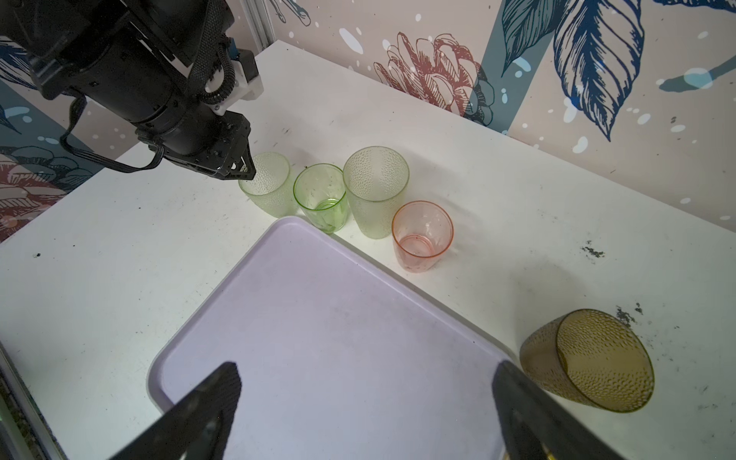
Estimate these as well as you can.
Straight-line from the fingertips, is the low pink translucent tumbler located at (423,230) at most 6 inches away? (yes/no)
No
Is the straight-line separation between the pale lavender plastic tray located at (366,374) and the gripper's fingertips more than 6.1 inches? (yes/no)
Yes
